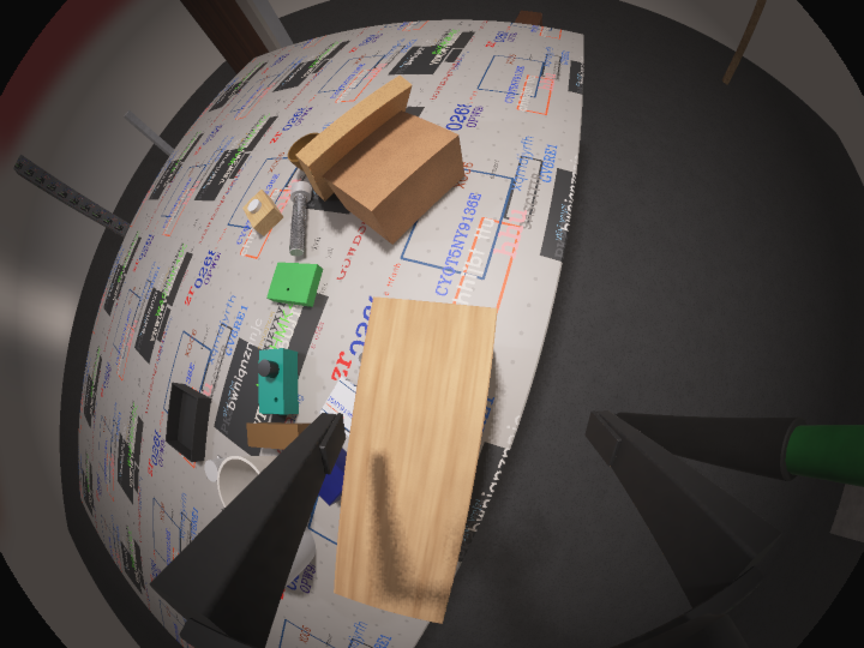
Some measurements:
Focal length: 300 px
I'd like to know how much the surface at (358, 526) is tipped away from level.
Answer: Approx. 0 degrees
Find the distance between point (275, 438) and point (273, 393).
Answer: Approx. 5.1 cm
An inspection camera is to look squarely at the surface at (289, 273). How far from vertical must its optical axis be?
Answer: Approx. 0 degrees
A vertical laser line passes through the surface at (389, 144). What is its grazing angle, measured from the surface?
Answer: Approx. 90 degrees
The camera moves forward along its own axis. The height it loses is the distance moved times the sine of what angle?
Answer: Approx. 73 degrees
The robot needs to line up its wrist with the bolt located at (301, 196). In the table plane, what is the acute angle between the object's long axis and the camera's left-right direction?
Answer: Approx. 81 degrees
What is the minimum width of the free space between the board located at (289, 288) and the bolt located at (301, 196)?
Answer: Approx. 1.1 cm
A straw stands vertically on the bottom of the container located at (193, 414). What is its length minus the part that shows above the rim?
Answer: Approx. 2.4 cm
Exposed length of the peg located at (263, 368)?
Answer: Approx. 1.6 cm
